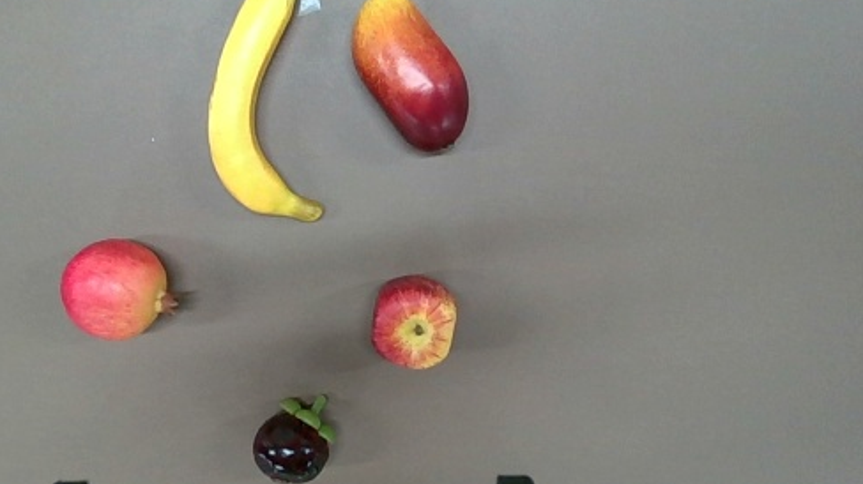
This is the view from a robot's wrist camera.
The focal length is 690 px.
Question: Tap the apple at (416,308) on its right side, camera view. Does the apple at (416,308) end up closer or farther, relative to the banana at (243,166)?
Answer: closer

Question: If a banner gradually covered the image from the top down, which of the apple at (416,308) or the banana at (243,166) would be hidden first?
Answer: the banana

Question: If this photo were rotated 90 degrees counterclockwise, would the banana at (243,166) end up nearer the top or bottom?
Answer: bottom

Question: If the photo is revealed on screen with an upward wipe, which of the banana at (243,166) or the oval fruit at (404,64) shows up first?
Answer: the banana

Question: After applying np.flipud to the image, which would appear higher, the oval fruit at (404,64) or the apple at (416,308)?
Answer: the apple

